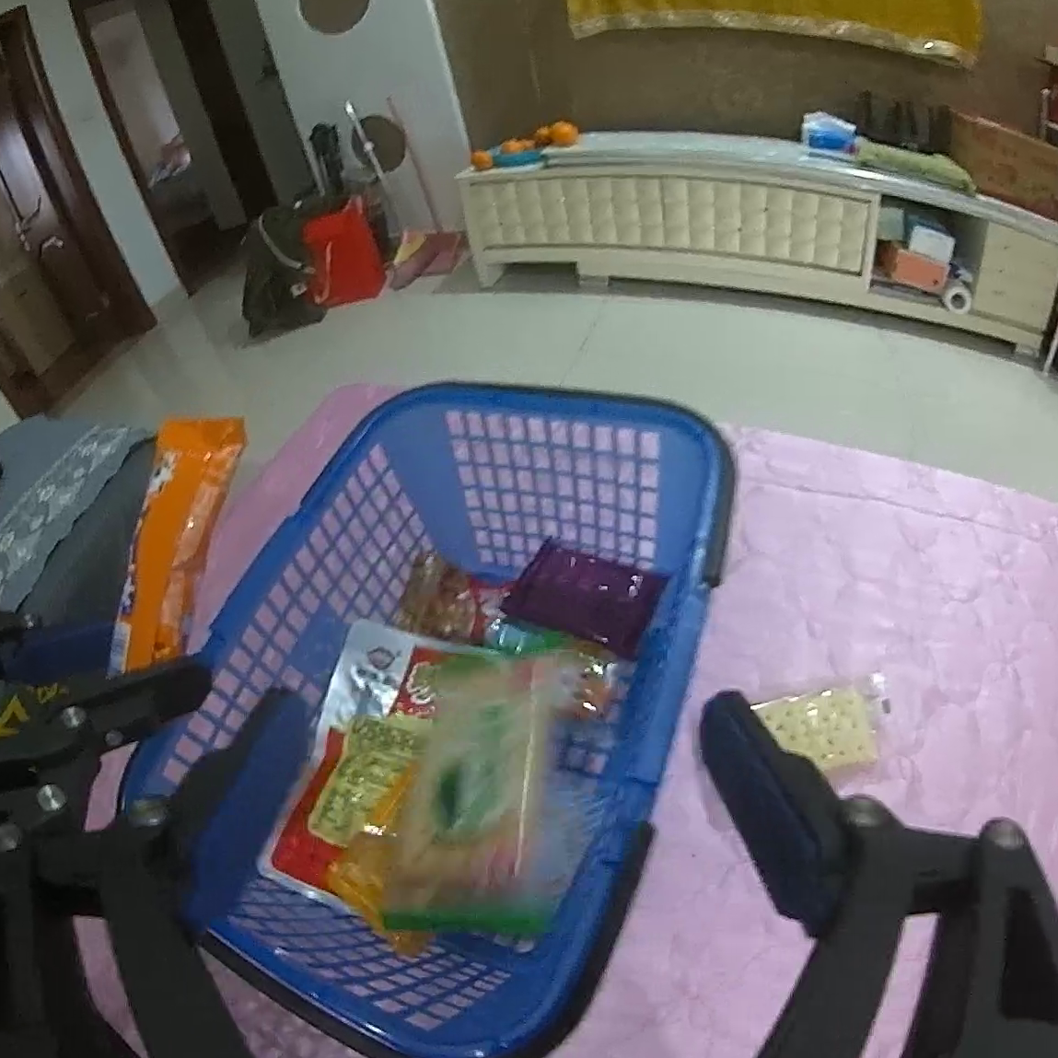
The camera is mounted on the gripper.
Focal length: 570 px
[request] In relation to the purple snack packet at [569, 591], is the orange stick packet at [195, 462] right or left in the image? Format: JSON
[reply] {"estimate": "left"}
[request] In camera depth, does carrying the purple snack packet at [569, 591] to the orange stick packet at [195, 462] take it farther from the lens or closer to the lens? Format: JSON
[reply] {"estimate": "closer"}
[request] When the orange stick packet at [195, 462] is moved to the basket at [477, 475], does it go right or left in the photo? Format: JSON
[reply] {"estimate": "right"}
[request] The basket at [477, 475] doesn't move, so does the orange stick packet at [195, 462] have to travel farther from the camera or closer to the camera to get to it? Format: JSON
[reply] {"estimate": "farther"}
